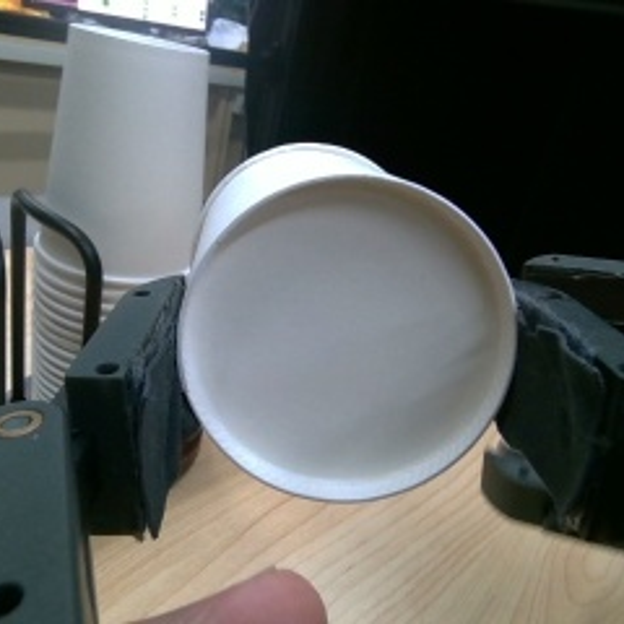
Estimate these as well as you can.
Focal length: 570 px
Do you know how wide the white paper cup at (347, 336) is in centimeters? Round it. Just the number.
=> 6
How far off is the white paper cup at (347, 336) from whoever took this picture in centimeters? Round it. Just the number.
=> 10
